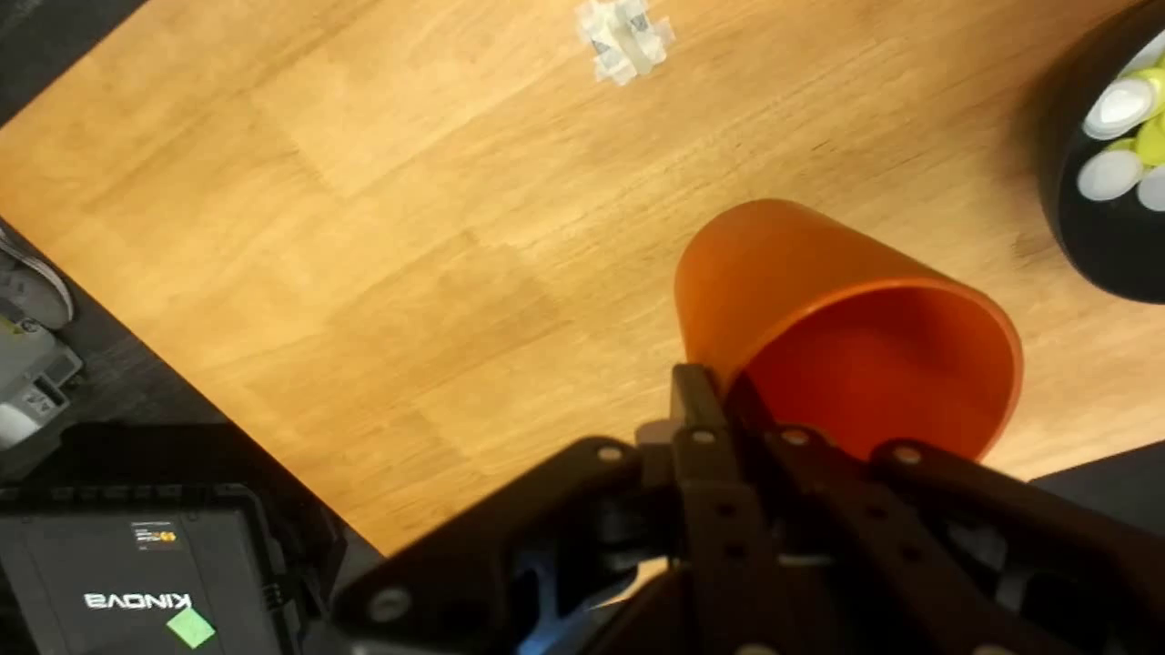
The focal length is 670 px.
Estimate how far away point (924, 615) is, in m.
0.07
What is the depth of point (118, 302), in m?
0.49
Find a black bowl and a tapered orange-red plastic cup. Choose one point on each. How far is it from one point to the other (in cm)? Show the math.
Black bowl: at (1110, 233), depth ≈ 38.7 cm
Tapered orange-red plastic cup: at (871, 347), depth ≈ 21.0 cm
Difference in the image plane ≈ 22.3 cm
Depth difference = 38.7 - 21.0 = 17.7 cm
Total distance = √(difference in the image plane² + depth difference²) = √(22.3² + 17.7²) = 28.5 cm
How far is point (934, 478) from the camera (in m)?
0.11
